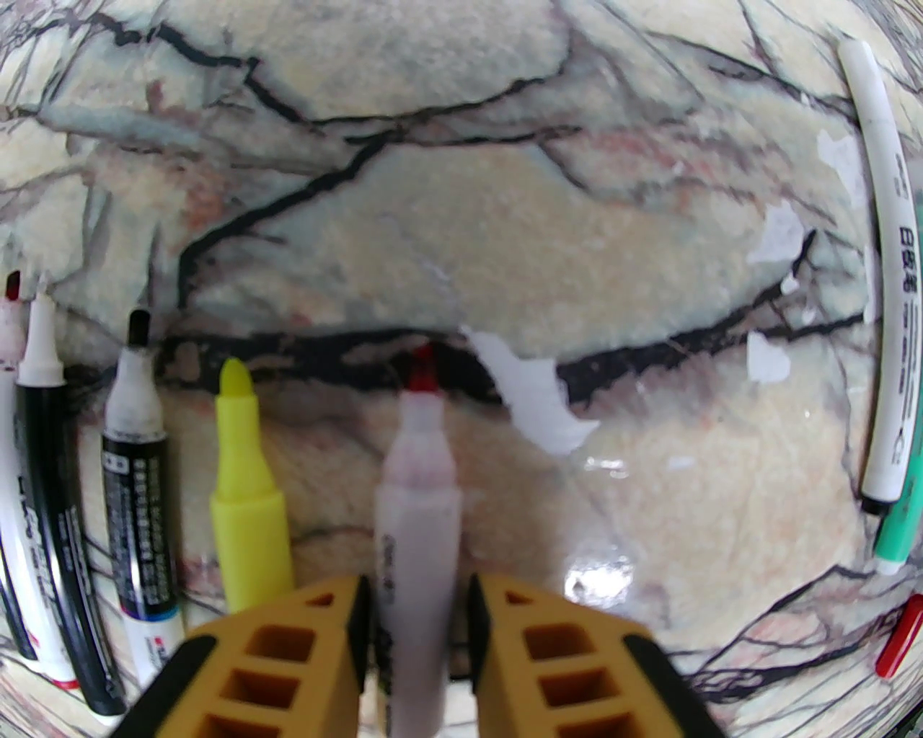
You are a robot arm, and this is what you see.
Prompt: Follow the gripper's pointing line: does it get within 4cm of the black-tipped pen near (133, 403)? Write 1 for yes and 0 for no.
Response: 0

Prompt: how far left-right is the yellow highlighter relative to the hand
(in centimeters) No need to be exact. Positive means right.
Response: -3

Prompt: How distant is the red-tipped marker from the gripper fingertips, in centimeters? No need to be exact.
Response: 3

